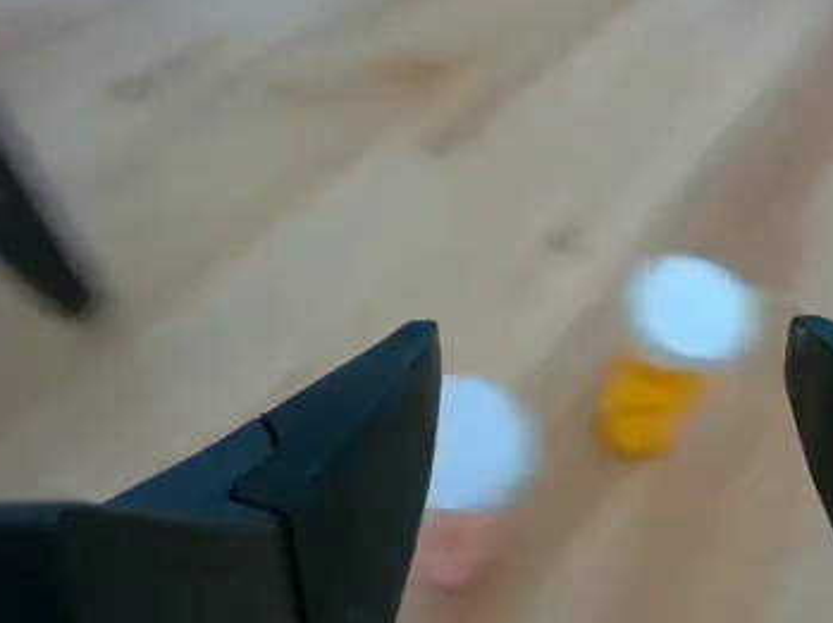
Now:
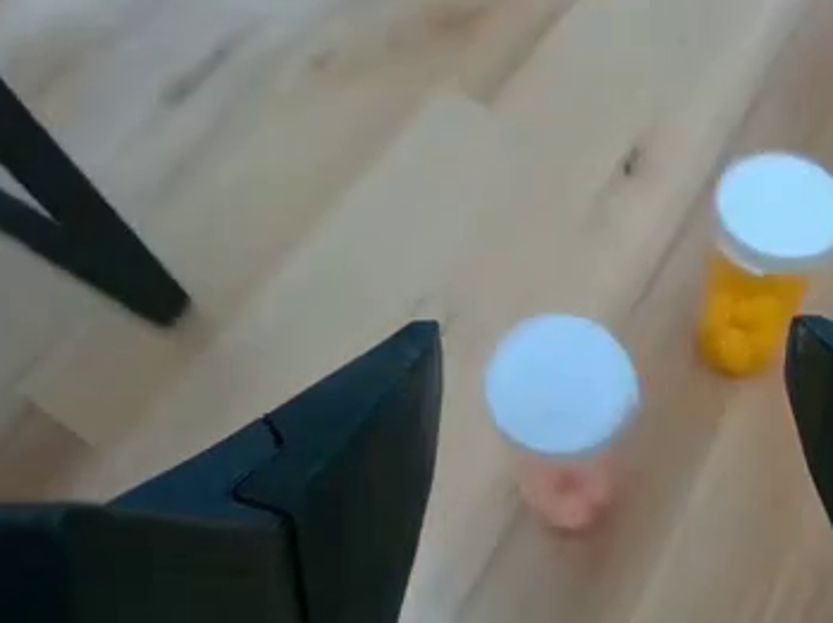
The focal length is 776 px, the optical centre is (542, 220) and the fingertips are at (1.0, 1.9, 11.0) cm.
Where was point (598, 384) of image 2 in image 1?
[495, 447]
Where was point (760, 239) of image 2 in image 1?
[664, 337]
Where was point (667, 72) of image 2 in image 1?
[610, 160]
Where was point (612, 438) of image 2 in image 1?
[502, 500]
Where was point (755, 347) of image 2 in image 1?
[650, 434]
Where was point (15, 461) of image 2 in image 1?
out of view
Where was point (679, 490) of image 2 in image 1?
[560, 559]
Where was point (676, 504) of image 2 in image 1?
[556, 572]
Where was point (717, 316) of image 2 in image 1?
[617, 400]
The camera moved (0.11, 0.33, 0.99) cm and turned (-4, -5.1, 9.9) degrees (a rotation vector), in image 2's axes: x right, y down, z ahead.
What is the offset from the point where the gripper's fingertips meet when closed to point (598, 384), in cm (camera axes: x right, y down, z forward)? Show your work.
Match in image 1: (495, 447)
Lens distortion: small
Corrected for the turn = (495, 447) rotated by (4, 5.1, -9.9) degrees = (598, 388)
Shift in y = 388 - 384 = 4 px, too small to triangulate
Depth ≈ 13.4 cm
Right of the camera = (x - centre x) · depth / focal length = (598 - 542) · 13.4 / 776 = 1.0 cm
Down from the camera = (y - centre y) · depth / focal length = (384 - 220) · 13.4 / 776 = 2.8 cm
From the fingertips = (right, down, depth) - fingertips = (1.0, 2.8, 13.4) - (1.0, 1.9, 11.0) = (0.0, 0.9, 2.4) cm
Is that point where the fingertips would close? no
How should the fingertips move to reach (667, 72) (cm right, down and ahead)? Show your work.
Match in image 1: (610, 160)
Lens distortion: small
Corrected for the turn = (610, 160) rotated by (4, 5.1, -9.9) degrees = (665, 87)
Shift in y = 87 - 72 = 15 px
Pixels from centre = 87 - 220 = -133 px
Depth = (focal length · move down - pixels from centre · move ahead) / shift = (776 · 0.33 - (-133) · 0.99) / 15 = (256.08 - (-131.67)) / 15 = 387.75 / 15 = 25.9 cm
Right of the camera = (x - centre x) · depth / focal length = (667 - 542) · 25.9 / 776 = 4.2 cm
Down from the camera = (y - centre y) · depth / focal length = (72 - 220) · 25.9 / 776 = -4.9 cm
From the fingertips = (right, down, depth) - fingertips = (4.2, -4.9, 25.9) - (1.0, 1.9, 11.0) = (3.2, -6.8, 14.9) cm
Is that point where the fingertips would close? no
